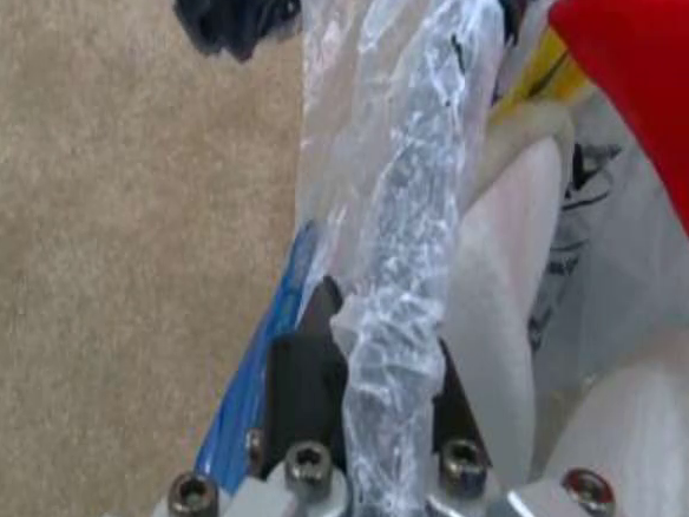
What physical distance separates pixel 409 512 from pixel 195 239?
1.345ft

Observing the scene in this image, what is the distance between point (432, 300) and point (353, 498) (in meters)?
0.030

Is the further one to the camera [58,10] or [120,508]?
[58,10]

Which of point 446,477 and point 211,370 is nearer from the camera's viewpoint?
point 446,477

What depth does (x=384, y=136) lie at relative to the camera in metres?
0.116

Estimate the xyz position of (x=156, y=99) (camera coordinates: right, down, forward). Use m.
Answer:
(-0.175, -0.110, 0.532)

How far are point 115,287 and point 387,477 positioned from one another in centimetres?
38.4

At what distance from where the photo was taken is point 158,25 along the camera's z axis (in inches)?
22.73

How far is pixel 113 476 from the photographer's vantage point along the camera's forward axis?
0.369 m

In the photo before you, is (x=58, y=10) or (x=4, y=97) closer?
(x=4, y=97)

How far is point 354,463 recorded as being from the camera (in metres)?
0.097

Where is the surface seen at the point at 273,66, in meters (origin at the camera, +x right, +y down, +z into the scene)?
(-0.074, -0.146, 0.601)

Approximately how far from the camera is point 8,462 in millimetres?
350

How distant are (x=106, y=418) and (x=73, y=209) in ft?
0.465

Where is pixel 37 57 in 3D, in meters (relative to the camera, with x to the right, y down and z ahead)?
(-0.277, -0.137, 0.510)

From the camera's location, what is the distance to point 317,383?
0.359 ft

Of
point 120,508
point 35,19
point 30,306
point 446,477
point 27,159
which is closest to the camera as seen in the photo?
point 446,477

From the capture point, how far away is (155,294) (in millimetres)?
441

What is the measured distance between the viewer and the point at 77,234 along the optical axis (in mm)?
442

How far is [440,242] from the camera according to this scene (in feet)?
0.350

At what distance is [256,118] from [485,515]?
0.501 metres

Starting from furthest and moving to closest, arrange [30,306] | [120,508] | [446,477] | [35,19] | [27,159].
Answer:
[35,19] > [27,159] > [30,306] > [120,508] > [446,477]
